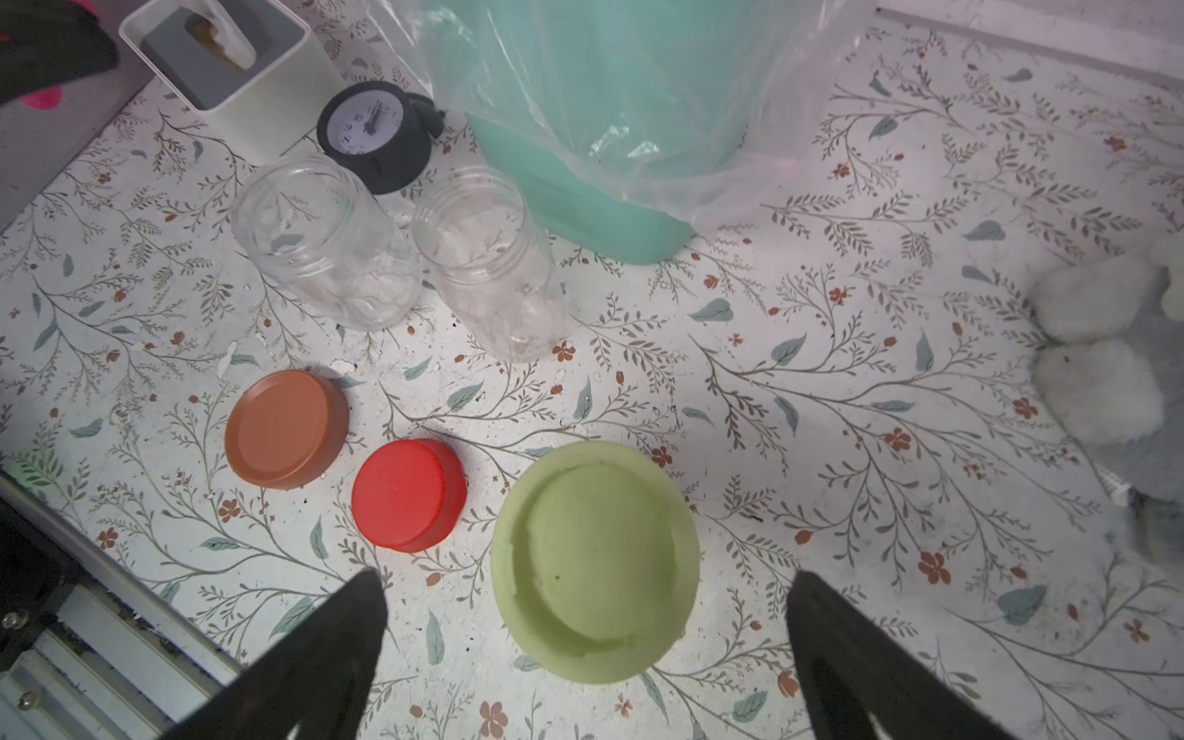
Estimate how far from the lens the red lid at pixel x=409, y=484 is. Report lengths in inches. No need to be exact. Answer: The red lid at pixel x=409, y=484 sits 11 in from the camera.
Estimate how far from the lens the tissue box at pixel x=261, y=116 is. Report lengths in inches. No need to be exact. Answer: The tissue box at pixel x=261, y=116 sits 15 in from the camera.
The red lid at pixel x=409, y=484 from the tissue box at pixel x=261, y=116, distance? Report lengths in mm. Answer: The estimated distance from the tissue box at pixel x=261, y=116 to the red lid at pixel x=409, y=484 is 360 mm.
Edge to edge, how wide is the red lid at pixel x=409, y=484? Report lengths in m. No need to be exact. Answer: Edge to edge, the red lid at pixel x=409, y=484 spans 0.07 m.
